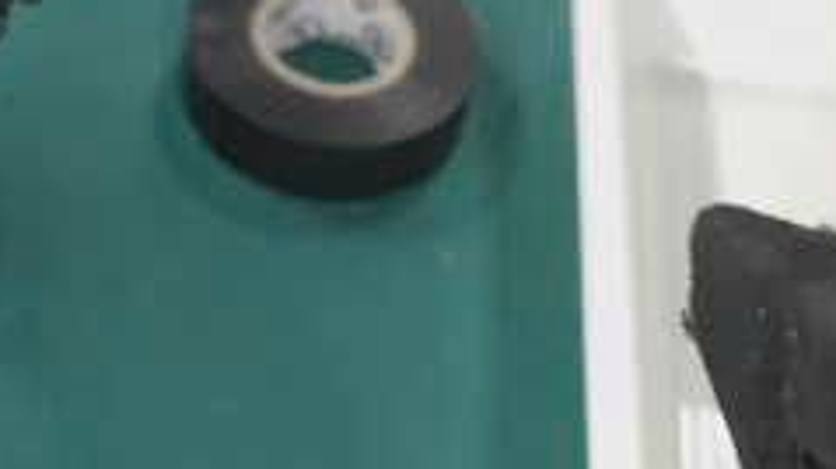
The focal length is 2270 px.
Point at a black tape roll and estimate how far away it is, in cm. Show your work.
Position in the image: (320, 138)
Edge pixels: (190, 68), (477, 68)
Size in the image = 477 − 190 = 287 px
Physical size ≈ 6.2 cm
Depth = focal length × physical size ÷ size in the image = 2270 × 6.2 ÷ 287 = 49.0 cm
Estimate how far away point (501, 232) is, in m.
0.486
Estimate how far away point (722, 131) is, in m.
0.517
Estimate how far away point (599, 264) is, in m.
0.434
